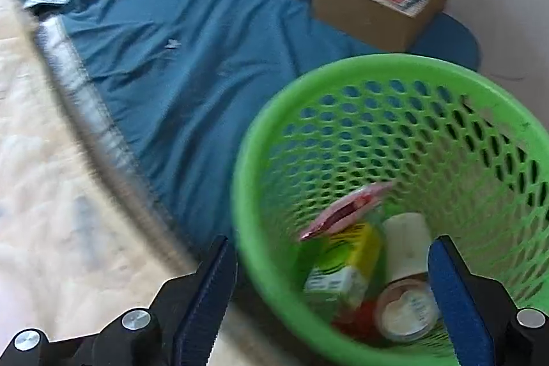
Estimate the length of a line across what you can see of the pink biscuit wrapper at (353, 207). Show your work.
Real size ≈ 11.5 cm
Edges: (299, 237), (393, 185)
Size in the image = √((393 − 299)² + (237 − 185)²) = 107 px
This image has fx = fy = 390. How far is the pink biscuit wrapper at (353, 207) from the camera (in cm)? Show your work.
Distance = focal length × real size ÷ size in the image = 390 × 11.5 ÷ 107 = 41.9 cm
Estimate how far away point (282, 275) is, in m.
0.230
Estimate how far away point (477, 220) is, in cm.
40.1
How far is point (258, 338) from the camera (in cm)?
18.4
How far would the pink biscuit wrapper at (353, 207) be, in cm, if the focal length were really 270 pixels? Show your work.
Distance = focal length × real size ÷ size in the image = 270 × 11.5 ÷ 107 = 29.0 cm
